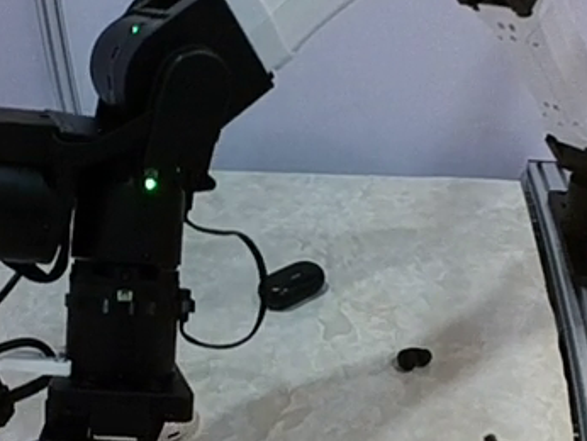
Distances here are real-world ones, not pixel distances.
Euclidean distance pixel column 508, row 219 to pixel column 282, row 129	36.8 cm
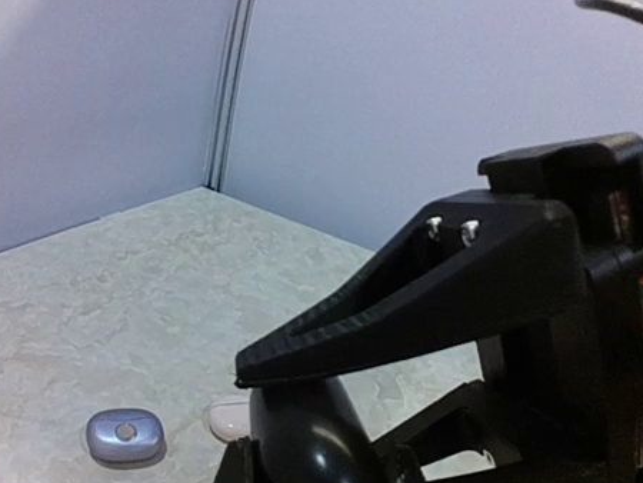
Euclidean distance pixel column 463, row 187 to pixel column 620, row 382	73.3 cm
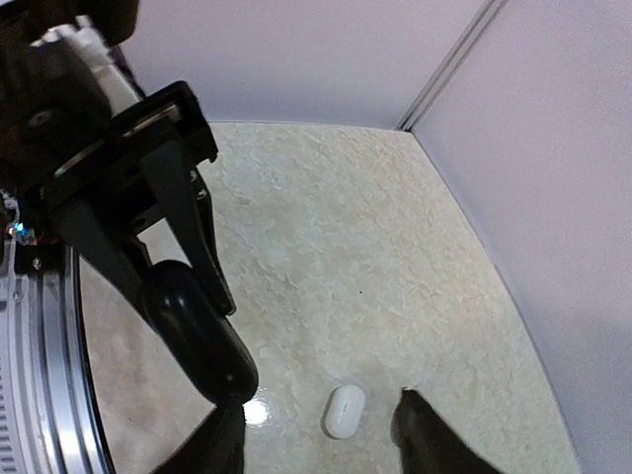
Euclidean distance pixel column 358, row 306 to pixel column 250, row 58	44.5 cm
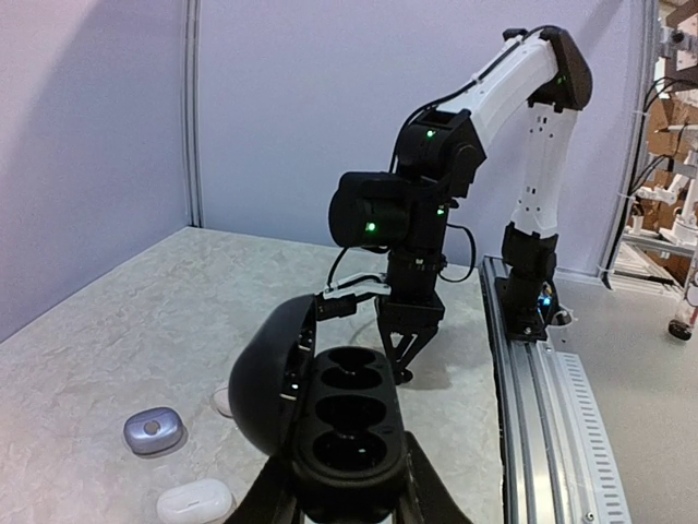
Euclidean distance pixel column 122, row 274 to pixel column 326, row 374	68.2 cm
